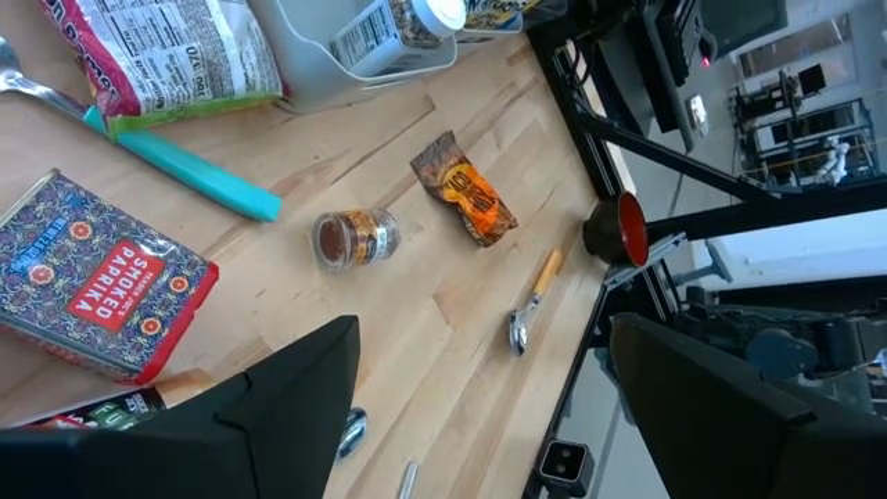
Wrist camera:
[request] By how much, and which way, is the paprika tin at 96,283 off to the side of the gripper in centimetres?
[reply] Left: 16.2 centimetres
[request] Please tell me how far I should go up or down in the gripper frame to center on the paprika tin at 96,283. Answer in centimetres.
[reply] Down: 2.2 centimetres
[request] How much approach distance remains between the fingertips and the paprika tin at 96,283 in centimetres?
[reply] 7.8 centimetres
